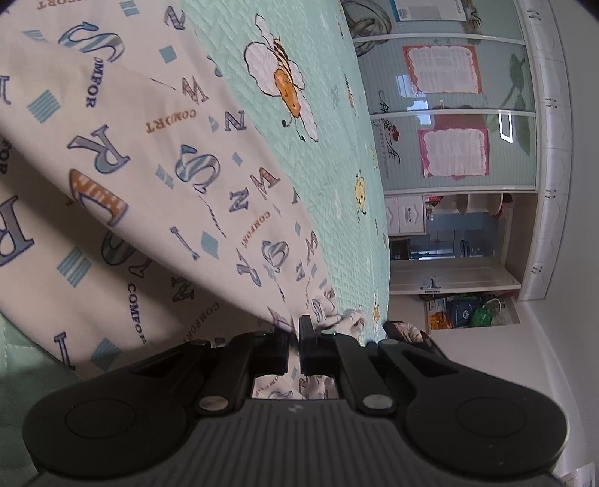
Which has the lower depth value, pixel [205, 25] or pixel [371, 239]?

Looking at pixel [205, 25] and pixel [371, 239], what sits nearer the lens is pixel [205, 25].

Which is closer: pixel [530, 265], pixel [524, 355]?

Of pixel [530, 265] and pixel [524, 355], the shallower in depth is pixel [524, 355].

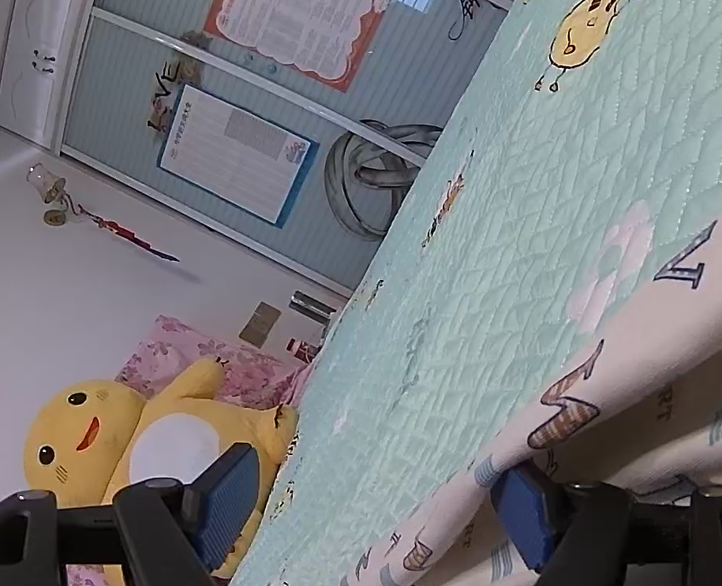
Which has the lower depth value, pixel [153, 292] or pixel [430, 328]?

Looking at pixel [153, 292] and pixel [430, 328], what sits nearer the lens is pixel [430, 328].

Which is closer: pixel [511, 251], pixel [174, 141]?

Of pixel [511, 251] and pixel [174, 141], the shallower in depth is pixel [511, 251].

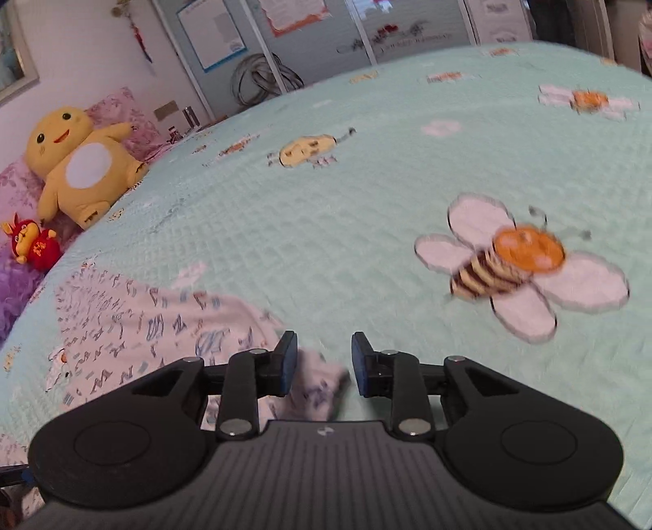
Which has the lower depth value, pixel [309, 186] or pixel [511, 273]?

Looking at pixel [309, 186] and pixel [511, 273], what sits nearer the lens is pixel [511, 273].

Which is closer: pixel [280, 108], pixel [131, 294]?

Of pixel [280, 108] and pixel [131, 294], the shallower in depth is pixel [131, 294].

